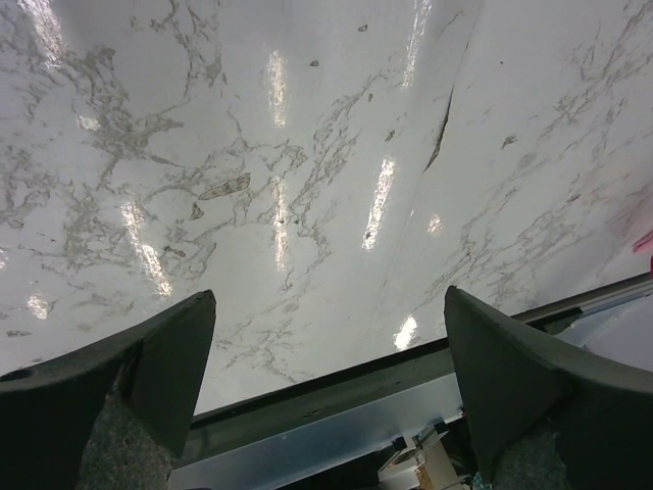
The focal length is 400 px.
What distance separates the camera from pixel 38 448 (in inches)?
2.36

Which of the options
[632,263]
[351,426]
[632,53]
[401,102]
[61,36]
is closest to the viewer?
[61,36]

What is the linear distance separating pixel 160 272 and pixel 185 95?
0.356 feet

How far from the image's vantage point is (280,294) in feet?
0.933

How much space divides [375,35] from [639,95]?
7.81 inches

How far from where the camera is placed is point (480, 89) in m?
0.201

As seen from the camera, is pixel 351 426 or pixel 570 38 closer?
pixel 570 38

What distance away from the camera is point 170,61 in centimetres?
14.1

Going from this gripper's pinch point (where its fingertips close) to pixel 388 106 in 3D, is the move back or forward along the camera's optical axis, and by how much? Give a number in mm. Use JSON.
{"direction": "forward", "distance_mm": 40}

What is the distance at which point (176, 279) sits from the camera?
232 millimetres

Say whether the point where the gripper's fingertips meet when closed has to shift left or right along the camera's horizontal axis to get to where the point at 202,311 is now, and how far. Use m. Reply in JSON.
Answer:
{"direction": "left", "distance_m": 0.042}

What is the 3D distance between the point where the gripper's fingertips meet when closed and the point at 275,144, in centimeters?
7.8

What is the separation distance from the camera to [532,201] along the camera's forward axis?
1.006ft

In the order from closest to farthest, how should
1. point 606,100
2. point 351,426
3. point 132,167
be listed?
point 132,167 → point 606,100 → point 351,426

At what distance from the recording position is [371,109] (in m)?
0.187

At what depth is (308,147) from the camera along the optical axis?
0.192m

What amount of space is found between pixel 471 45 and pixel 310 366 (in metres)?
0.327

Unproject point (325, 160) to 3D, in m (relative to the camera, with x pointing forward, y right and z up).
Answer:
(0.202, -0.003, 0.044)

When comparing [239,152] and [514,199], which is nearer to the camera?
[239,152]

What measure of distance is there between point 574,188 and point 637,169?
63 millimetres

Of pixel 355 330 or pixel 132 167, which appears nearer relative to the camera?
pixel 132 167

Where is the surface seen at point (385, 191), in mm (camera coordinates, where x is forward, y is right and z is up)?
(237, 31, 33)

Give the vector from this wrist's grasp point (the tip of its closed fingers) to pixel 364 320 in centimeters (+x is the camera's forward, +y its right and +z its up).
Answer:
(21.8, 3.1, -4.8)

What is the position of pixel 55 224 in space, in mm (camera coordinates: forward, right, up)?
(175, -123, 10)

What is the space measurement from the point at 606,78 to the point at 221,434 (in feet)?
1.628

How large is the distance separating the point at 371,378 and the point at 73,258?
39.1 centimetres

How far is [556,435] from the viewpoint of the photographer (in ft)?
0.242
